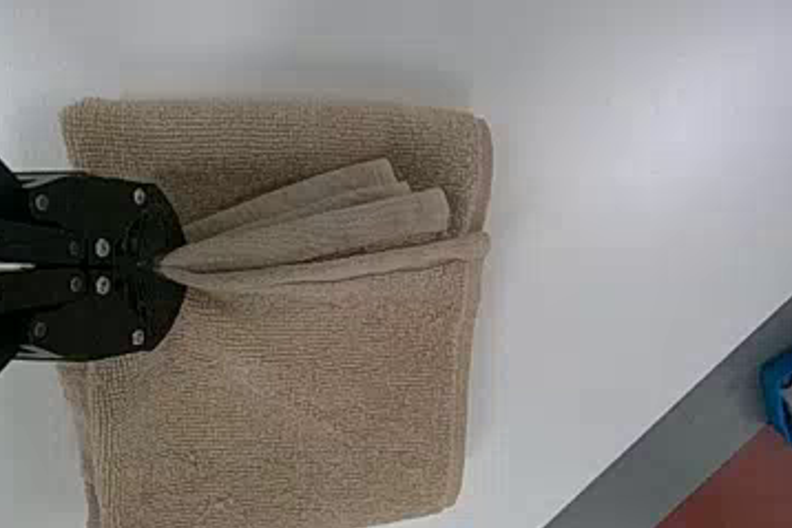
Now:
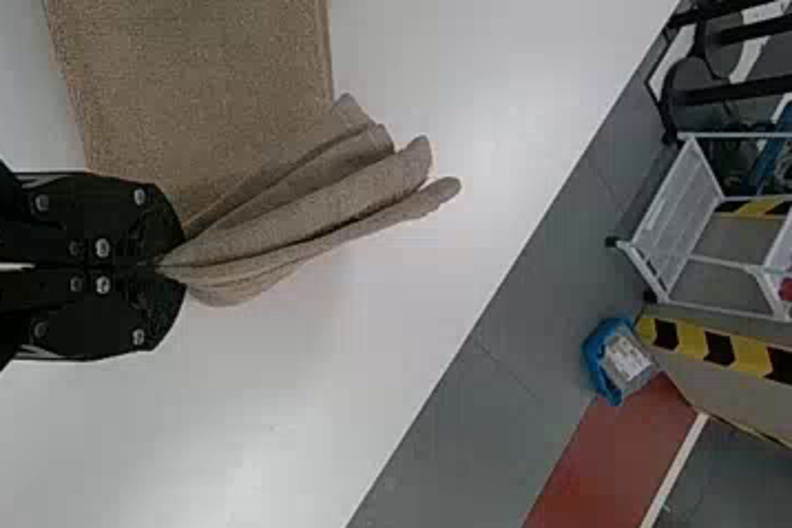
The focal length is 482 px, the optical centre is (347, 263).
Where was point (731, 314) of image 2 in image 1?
out of view
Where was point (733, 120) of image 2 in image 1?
out of view
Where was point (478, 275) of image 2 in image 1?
[696, 342]
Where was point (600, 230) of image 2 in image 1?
out of view
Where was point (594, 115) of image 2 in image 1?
out of view
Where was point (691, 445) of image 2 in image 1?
out of view
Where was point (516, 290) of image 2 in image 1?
hidden
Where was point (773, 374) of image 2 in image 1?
out of view
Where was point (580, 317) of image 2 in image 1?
[766, 334]
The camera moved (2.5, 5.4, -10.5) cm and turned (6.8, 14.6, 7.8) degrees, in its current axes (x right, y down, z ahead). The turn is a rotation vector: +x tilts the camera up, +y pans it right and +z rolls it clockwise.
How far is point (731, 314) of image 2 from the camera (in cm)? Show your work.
Match in image 1: out of view, so can't triangulate
Depth ≈ 178.0 cm
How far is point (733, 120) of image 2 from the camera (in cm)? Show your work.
Match in image 1: out of view, so can't triangulate
Depth ≈ 215.8 cm
